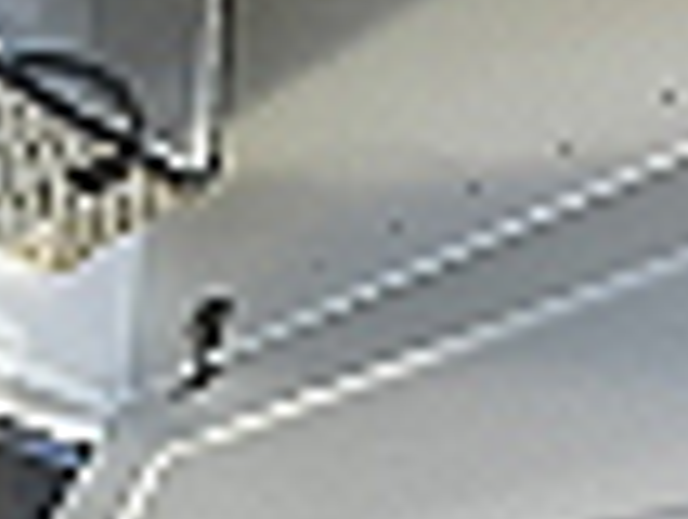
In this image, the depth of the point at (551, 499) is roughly 583 mm.
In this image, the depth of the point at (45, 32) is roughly 1085 mm.
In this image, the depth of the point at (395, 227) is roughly 891 mm.
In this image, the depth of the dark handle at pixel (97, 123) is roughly 841 mm.
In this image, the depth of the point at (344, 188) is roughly 944 mm.
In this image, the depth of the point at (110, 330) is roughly 1030 mm.
